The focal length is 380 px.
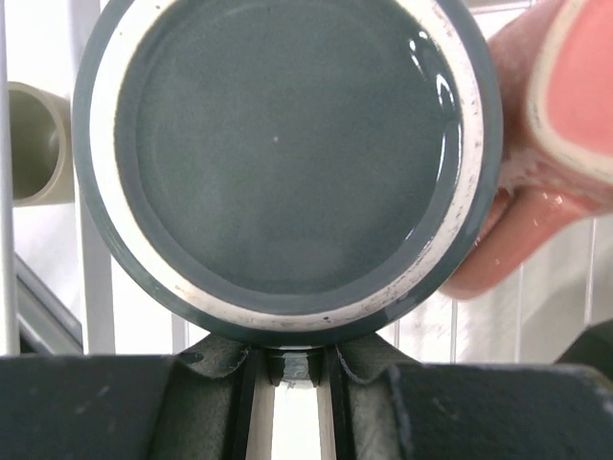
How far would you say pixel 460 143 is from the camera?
6.9cm

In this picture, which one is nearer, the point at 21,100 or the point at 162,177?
the point at 162,177

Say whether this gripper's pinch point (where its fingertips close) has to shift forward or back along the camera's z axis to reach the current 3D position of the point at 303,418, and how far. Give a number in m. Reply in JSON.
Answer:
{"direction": "forward", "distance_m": 0.078}

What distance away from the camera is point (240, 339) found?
7.6cm

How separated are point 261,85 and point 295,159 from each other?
0.049ft

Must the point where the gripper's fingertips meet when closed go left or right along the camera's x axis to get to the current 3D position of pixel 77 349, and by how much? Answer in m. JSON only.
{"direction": "left", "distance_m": 0.045}

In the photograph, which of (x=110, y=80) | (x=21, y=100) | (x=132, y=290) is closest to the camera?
(x=110, y=80)

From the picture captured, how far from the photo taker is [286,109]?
0.230 feet

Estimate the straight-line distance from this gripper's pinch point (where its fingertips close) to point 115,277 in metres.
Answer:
0.158

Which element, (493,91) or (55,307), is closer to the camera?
(493,91)

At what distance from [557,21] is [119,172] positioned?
90 millimetres

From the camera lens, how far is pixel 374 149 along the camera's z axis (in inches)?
2.78

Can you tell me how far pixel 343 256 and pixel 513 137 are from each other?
0.155 ft

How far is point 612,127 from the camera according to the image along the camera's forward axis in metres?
0.072

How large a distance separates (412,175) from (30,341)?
0.309m

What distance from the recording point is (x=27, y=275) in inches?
10.49

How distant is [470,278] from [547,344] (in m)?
0.133

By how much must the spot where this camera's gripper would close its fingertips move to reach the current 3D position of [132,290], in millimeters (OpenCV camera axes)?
(-110, 18, 96)

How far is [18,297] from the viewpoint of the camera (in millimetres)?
269

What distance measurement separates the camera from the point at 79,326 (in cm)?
26.0

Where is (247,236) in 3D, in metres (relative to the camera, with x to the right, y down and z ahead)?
(-0.011, 0.001, 0.073)

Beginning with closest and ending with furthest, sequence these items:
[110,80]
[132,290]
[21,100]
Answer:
[110,80]
[21,100]
[132,290]

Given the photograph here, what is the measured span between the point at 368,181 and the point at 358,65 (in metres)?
0.021

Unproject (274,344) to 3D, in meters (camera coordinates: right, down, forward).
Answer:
(-0.006, 0.022, 0.076)

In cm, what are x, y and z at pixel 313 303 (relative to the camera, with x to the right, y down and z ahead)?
(0.1, 1.4, 7.3)

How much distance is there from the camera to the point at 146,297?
0.243 metres
